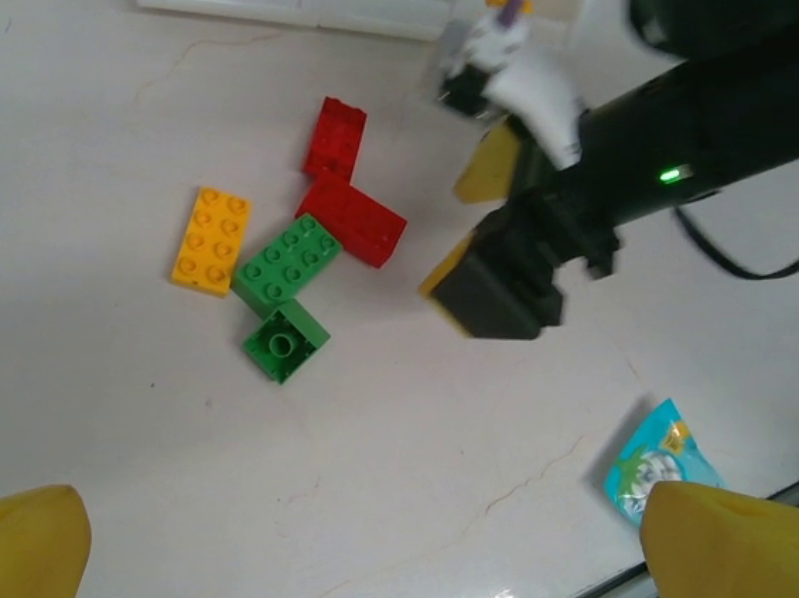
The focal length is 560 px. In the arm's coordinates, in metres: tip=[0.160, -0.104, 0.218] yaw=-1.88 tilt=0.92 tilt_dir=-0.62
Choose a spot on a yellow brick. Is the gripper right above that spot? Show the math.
Yellow brick: at (212, 239)
Spot straight below the gripper: (205, 535)
Offset right in the picture ≈ -0.013 m
Offset up in the picture ≈ 0.156 m
Picture right, in the arm's axes = (cos(yaw), sin(yaw)) = (cos(-1.88), sin(-1.88)) = (-0.304, -0.953)
Picture up, in the arm's axes = (-sin(yaw), cos(yaw)) = (0.953, -0.304)
Move = offset right · picture right + offset up · picture up = -0.013 · (-0.304, -0.953) + 0.156 · (0.953, -0.304) = (0.153, -0.035) m
Goal = tip + move = (0.160, -0.104) + (0.153, -0.035) = (0.313, -0.139) m
Distance to move = √(0.153² + (-0.035)²) = 0.157 m
Lined up (within 0.02 m)? 0.157 ≥ 0.02, so no
